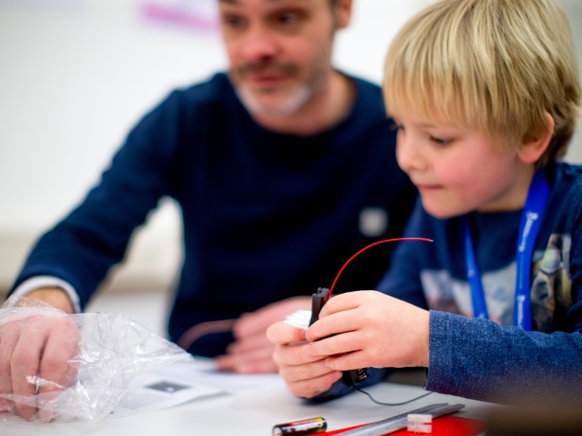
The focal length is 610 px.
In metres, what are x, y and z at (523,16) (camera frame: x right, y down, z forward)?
(0.30, -0.26, 0.79)

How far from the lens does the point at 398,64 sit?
853mm

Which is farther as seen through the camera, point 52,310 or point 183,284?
point 183,284

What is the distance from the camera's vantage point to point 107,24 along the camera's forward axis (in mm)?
1987

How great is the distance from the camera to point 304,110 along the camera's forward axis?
4.48 feet

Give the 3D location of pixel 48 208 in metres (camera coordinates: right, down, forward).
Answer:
(-0.77, -0.03, 1.94)

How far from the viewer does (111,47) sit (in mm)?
2003

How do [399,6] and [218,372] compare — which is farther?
[399,6]

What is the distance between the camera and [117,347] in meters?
0.76

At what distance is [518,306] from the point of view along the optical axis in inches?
30.6

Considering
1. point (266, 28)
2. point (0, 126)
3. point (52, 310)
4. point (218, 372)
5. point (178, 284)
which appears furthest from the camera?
point (0, 126)

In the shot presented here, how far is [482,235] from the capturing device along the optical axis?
89cm

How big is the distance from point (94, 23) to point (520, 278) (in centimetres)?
166

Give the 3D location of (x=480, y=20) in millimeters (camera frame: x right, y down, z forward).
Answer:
(248, -259, 800)

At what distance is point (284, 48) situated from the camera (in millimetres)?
1240

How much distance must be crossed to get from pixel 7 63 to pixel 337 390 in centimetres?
157

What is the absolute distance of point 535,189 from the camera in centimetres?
82

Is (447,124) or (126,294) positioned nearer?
(447,124)

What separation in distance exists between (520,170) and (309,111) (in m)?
0.61

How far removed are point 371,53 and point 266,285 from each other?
1200 millimetres

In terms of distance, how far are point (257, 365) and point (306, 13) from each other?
703 mm

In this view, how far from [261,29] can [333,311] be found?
0.72m

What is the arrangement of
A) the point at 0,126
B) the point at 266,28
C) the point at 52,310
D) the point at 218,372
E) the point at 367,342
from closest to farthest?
1. the point at 367,342
2. the point at 52,310
3. the point at 218,372
4. the point at 266,28
5. the point at 0,126
